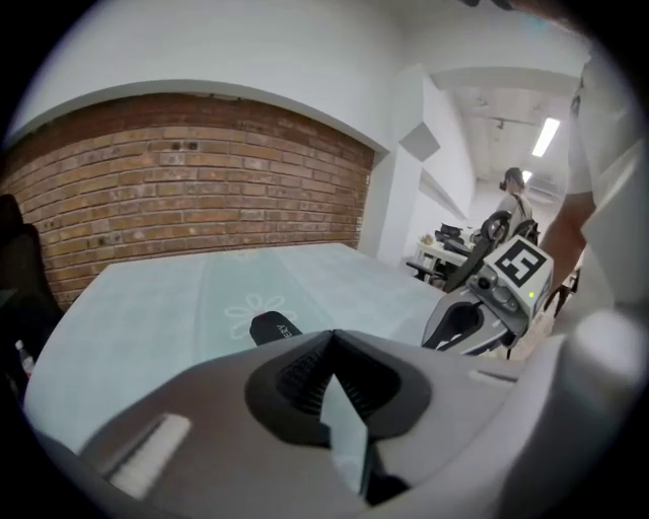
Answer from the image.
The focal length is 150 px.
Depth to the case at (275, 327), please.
~8.7 in
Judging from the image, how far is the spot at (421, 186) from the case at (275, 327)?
~78.2 in
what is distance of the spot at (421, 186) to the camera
~59.6 in
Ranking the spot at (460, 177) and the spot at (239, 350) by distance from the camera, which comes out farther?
The spot at (460, 177)
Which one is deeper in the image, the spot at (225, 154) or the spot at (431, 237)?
The spot at (431, 237)
